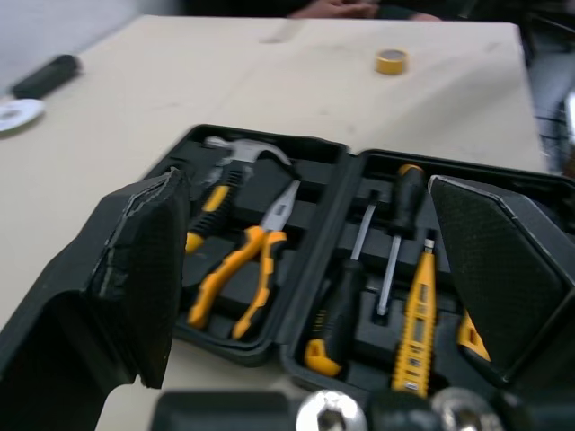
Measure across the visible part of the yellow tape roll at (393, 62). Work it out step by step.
Real span ≈ 4.5 cm
Edge pixels: (375, 62), (407, 62)
Span in pixels = 407 − 375 = 32 px
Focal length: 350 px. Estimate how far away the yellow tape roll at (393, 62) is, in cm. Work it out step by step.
Distance from the camera = focal length × real span ÷ span in pixels = 350 × 4.5 ÷ 32 = 49.2 cm
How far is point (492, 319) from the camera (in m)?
0.071
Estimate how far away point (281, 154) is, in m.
0.350
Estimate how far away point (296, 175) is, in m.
0.327
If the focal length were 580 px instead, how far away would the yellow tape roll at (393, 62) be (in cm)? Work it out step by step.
Distance from the camera = focal length × real span ÷ span in pixels = 580 × 4.5 ÷ 32 = 81.6 cm
